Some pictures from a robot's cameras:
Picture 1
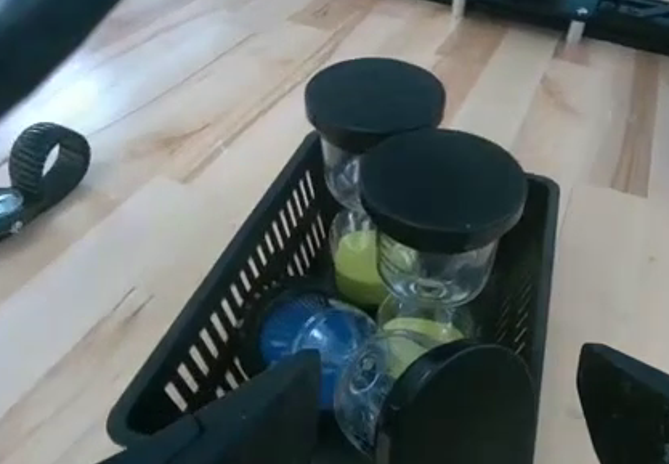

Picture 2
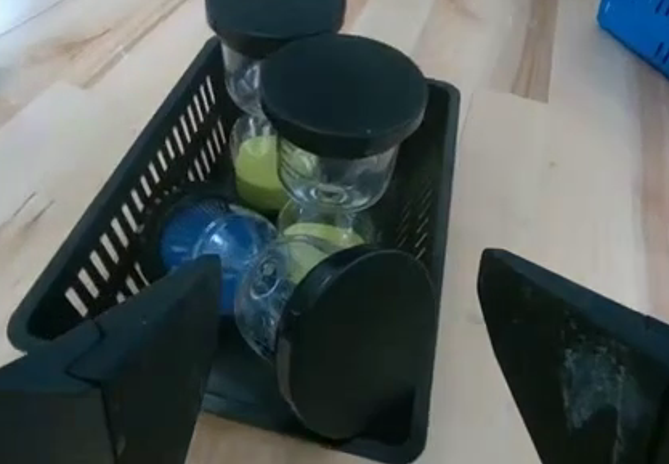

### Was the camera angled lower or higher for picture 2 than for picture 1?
lower

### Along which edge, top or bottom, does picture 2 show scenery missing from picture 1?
bottom

